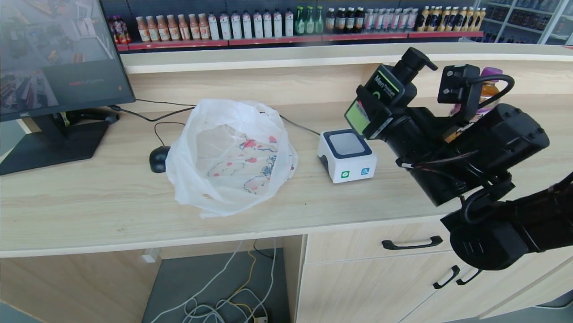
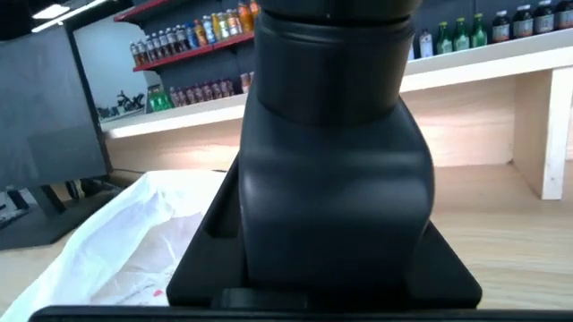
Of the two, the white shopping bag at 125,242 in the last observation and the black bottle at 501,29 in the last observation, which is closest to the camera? The white shopping bag
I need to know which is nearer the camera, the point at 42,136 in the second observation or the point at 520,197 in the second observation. The point at 520,197 in the second observation
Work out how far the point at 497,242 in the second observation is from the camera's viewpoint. 12.6 inches
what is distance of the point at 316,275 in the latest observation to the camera 2.6 inches
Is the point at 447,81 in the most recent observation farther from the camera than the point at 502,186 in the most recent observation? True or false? False
